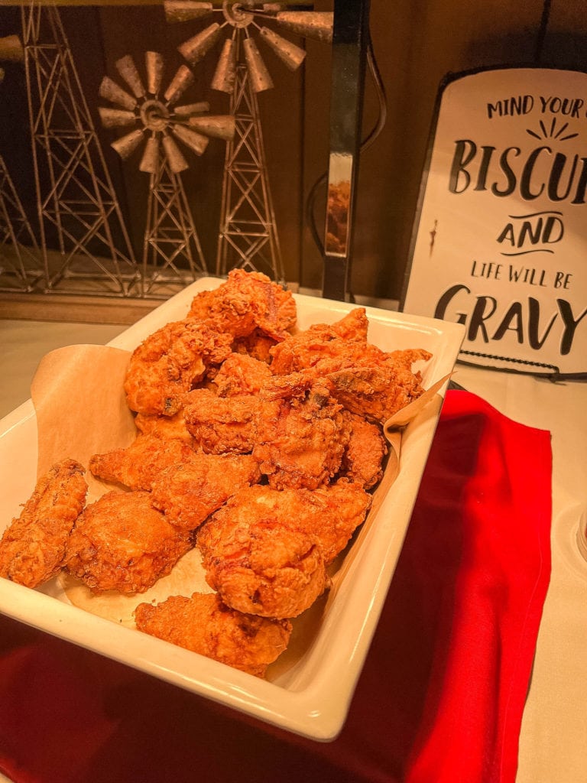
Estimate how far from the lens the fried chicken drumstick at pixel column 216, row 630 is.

0.536 m.

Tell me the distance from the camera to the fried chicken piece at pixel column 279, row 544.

0.521 m.

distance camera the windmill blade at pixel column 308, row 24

0.817 m.

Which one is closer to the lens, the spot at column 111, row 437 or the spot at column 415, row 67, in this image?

The spot at column 111, row 437.

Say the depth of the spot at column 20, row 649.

0.640 m.

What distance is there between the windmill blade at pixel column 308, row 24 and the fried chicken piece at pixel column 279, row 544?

0.594 m.

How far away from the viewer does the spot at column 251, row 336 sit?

0.791 m.

